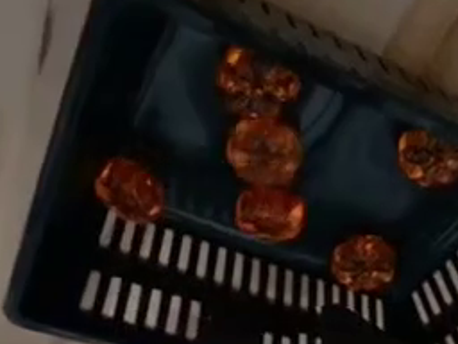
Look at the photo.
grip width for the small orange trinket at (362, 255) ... 0.9 in
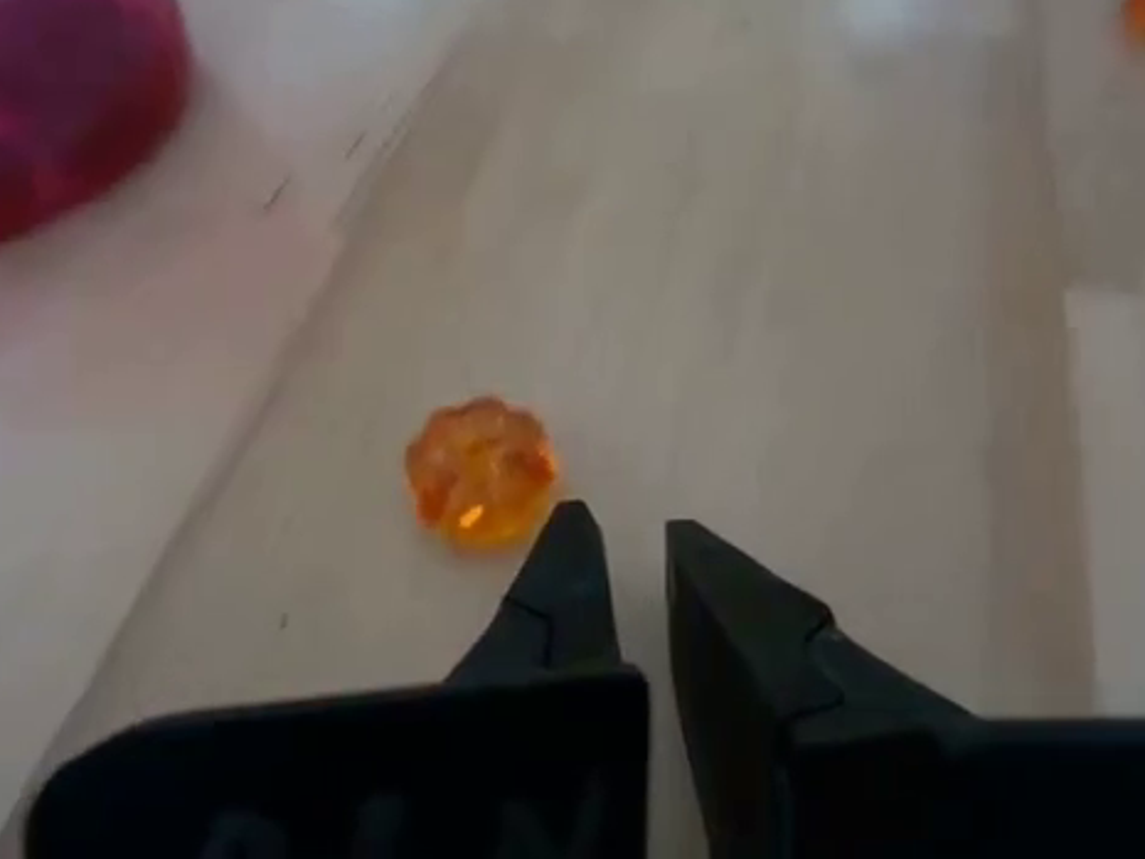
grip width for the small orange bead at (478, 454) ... 0.9 in
